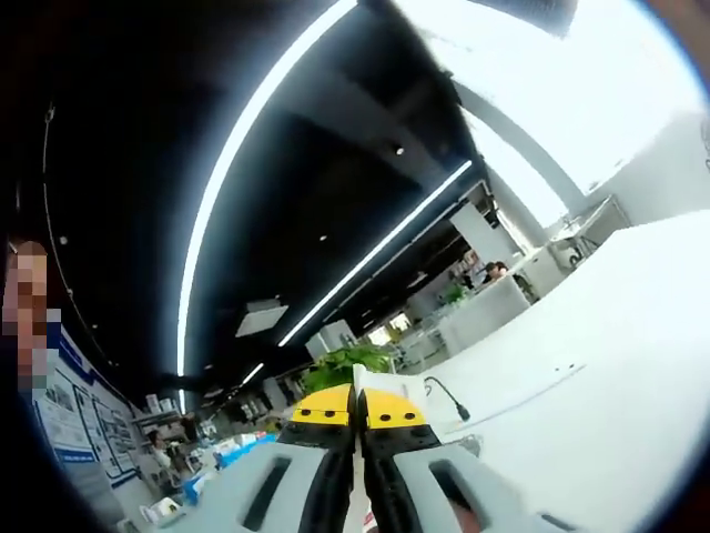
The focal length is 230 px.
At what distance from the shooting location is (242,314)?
12.090ft

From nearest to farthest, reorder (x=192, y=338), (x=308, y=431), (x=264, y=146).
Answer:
(x=308, y=431) → (x=264, y=146) → (x=192, y=338)

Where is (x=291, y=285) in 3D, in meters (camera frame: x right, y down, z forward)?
(-1.340, 0.207, 3.893)

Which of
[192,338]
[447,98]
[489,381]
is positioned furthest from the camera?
[192,338]

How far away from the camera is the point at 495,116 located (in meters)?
1.76

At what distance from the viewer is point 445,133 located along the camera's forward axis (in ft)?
9.01

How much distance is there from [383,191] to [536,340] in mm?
3038

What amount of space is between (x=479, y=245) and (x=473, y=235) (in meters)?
0.27

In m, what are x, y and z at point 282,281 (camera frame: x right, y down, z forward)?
(-1.412, 0.124, 3.649)

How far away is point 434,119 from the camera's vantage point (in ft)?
8.00

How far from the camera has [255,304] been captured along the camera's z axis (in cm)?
379.6

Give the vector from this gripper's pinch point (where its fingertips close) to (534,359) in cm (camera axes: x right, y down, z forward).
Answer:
(35.4, 13.3, 27.4)

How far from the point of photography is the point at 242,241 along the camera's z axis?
2.55m

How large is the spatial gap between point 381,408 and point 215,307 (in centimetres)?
396.2

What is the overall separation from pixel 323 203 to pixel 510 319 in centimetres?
251.0

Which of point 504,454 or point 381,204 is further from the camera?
point 381,204

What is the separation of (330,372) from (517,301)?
82.9 centimetres

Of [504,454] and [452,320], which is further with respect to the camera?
[452,320]

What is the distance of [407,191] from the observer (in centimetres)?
345.3

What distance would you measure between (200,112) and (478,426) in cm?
227.5

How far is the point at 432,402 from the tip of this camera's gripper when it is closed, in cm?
59.6

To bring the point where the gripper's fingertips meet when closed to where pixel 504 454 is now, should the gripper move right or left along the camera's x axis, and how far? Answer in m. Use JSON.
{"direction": "right", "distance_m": 0.171}

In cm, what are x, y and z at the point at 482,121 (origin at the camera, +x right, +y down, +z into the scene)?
(136.9, -184.8, 217.2)

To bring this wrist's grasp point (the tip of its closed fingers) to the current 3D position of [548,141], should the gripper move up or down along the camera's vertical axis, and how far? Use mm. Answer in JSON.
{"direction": "up", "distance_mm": 1133}

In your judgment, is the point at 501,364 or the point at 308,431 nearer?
the point at 308,431

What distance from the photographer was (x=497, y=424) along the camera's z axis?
0.948ft

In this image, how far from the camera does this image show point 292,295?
13.633ft
